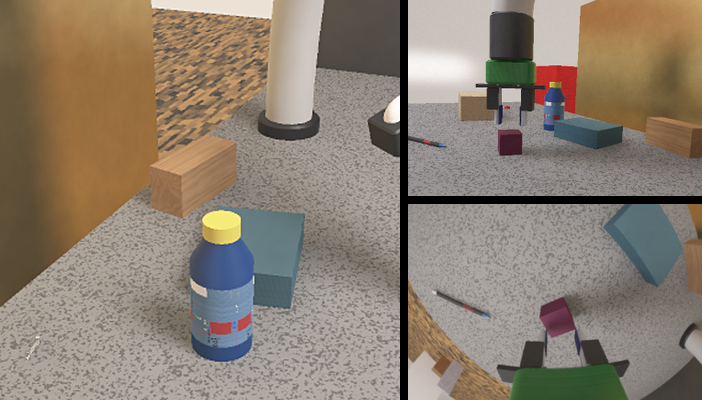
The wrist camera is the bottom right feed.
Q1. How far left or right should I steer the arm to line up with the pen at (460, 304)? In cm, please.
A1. Left by 17.0 cm

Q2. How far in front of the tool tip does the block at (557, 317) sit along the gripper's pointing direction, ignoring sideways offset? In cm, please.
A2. 1.4 cm

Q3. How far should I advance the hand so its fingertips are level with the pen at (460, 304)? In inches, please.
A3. 1.6 in

